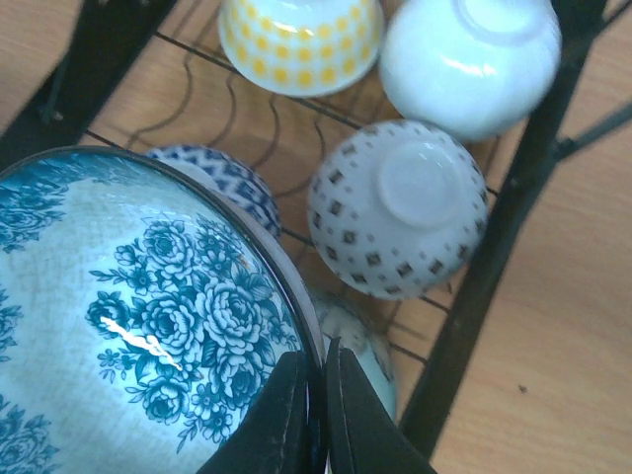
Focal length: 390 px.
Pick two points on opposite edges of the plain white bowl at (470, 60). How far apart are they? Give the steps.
Real span ~ 11.0 cm
Edge pixels: (379, 71), (557, 71)
Span in the image = 557 - 379 = 178 px
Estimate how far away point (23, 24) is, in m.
0.313
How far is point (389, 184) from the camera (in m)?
0.204
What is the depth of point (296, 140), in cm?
28.0
